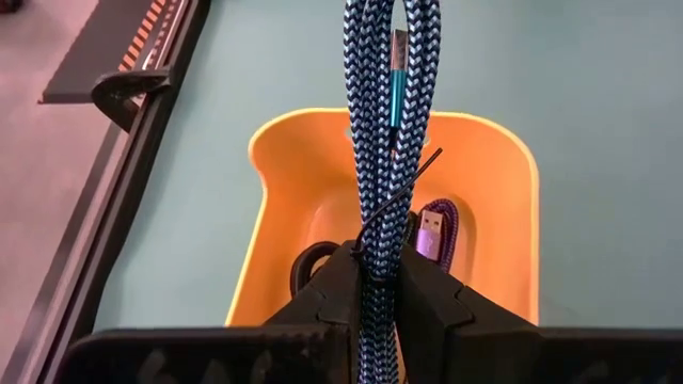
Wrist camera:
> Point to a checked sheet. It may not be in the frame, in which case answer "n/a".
n/a
